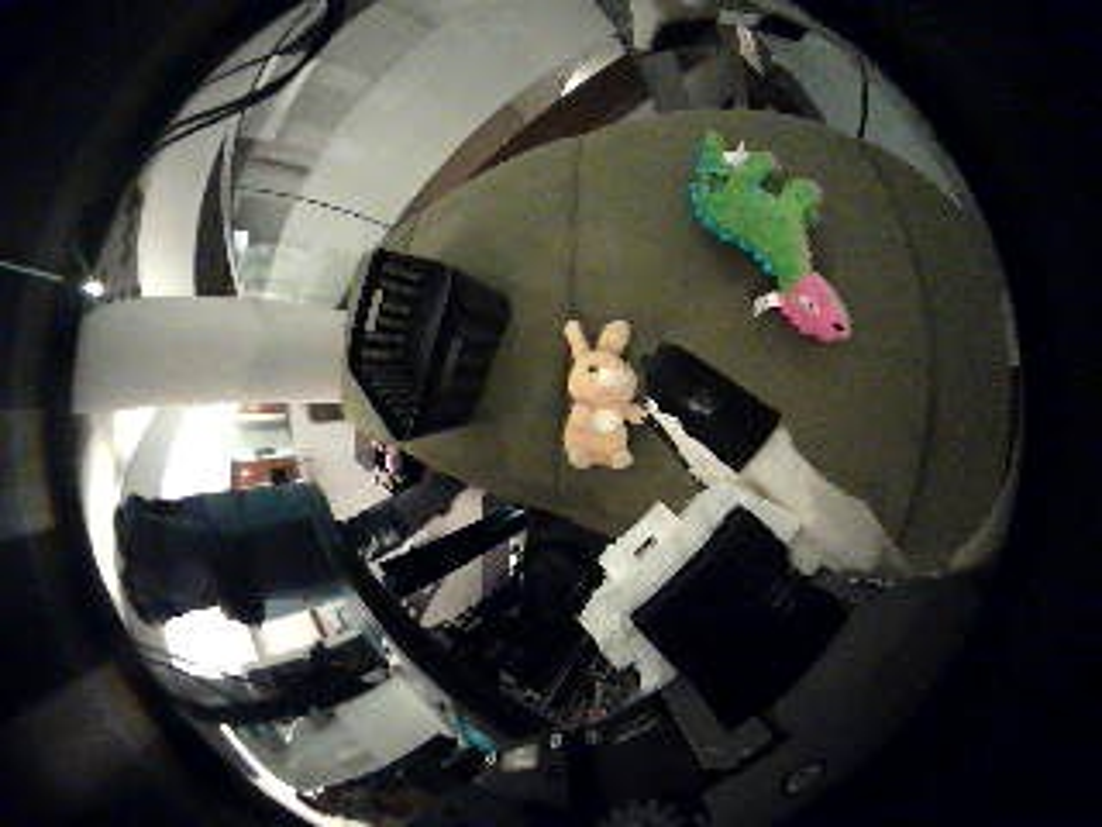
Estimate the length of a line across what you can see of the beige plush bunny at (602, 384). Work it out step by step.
Real size ≈ 16.7 cm
Edges: (602, 332), (602, 466)
Apparent size = 466 − 332 = 134 px
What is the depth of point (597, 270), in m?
0.355
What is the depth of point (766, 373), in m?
0.248
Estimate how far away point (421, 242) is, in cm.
60.7
